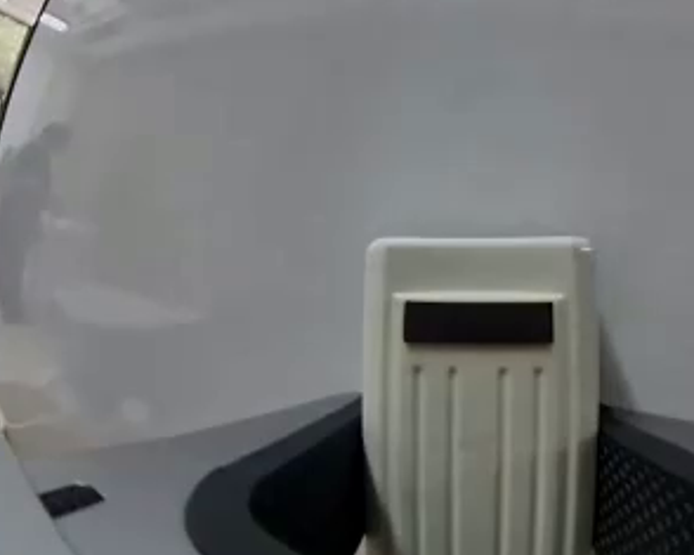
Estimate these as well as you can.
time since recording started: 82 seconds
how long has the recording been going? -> it's been going for 82 seconds.
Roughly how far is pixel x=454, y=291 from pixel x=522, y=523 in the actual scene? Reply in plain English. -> Close to 2.3 inches.
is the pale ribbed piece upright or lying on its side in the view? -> upright
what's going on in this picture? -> a pale ribbed plastic piece with a dark strip on it sits in front of a big shiny grey surface with faint reflections, with some dark trim along the bottom.
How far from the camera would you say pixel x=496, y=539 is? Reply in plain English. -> Its depth is about 2.8 inches.
